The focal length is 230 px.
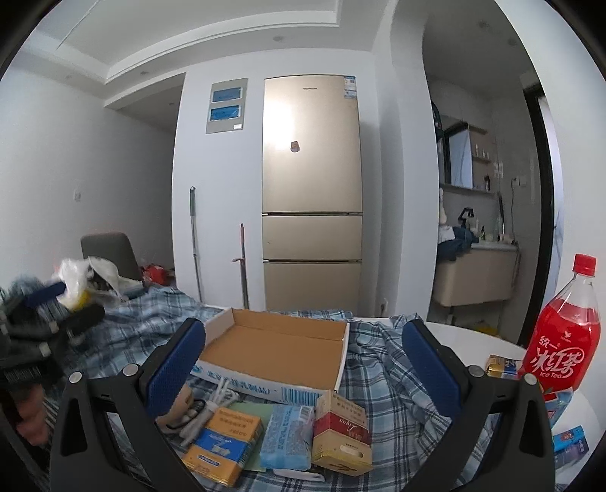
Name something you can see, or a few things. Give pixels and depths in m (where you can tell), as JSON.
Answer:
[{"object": "blue tissue pack", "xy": [286, 435], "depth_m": 0.154}, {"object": "red ice tea bottle", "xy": [564, 341]}, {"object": "yellow-blue pack", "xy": [224, 443], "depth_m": 0.156}, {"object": "red-tan pack", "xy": [341, 435], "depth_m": 0.159}]

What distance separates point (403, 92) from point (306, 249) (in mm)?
1145

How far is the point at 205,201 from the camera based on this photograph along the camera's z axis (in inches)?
67.09

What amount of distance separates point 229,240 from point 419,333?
177.0 cm

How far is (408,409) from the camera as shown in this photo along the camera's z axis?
0.711ft

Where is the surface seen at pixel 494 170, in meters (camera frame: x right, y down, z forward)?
(1.731, -0.746, 1.466)

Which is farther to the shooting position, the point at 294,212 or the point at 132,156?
the point at 132,156

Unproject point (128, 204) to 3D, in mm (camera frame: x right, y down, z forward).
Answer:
(-2273, -625, 2374)

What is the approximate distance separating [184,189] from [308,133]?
1.173 metres

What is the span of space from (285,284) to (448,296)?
1038mm

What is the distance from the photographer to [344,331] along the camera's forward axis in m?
0.401

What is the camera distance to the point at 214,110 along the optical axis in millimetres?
1570

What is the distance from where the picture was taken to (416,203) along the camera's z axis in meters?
1.199

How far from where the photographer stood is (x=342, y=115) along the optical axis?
42.23 inches

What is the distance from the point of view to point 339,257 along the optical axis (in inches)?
47.30

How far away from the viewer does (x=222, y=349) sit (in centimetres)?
36.2

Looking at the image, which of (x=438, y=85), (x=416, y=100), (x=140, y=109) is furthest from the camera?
(x=140, y=109)

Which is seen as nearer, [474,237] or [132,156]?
[474,237]
